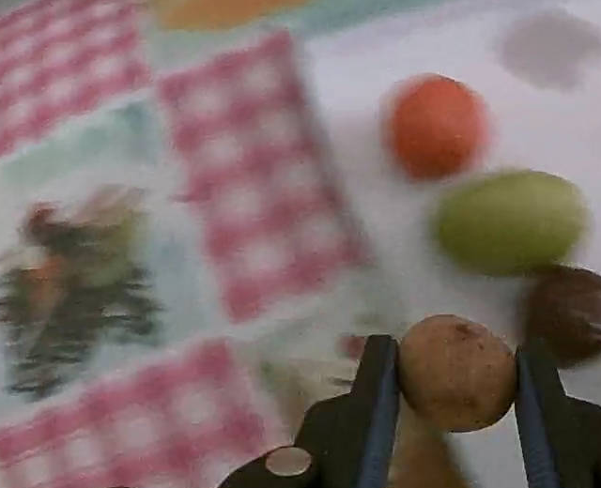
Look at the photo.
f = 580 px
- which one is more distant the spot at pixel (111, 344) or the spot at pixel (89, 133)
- The spot at pixel (89, 133).
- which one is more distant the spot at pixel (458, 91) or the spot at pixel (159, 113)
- The spot at pixel (159, 113).
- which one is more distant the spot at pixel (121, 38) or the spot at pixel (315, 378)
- The spot at pixel (121, 38).
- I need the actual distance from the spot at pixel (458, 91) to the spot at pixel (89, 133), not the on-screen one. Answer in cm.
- ~16.9 centimeters.
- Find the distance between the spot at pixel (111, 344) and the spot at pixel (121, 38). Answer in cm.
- ~15.4 centimeters.
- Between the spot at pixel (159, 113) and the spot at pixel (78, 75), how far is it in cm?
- ~5.9 centimeters.
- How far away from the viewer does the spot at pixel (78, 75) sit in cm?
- ~27.2 centimeters.
